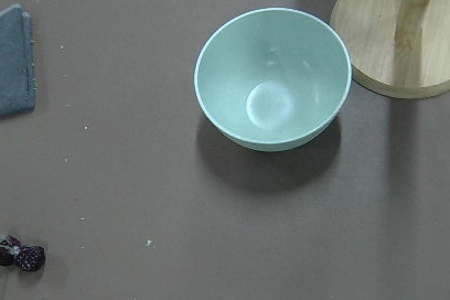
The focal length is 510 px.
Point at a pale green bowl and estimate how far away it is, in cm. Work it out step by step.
Location: (272, 70)
Endpoints: (220, 129), (326, 24)
Size in pixels = sqrt((326 - 220)^2 + (129 - 24)^2) = 149 px
Physical size: about 13.0 cm
Depth = focal length * physical size / size in pixels = 510 * 13.0 / 149 = 44.5 cm
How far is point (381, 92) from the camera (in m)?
0.481
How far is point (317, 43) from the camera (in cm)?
45.7
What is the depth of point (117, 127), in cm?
50.2
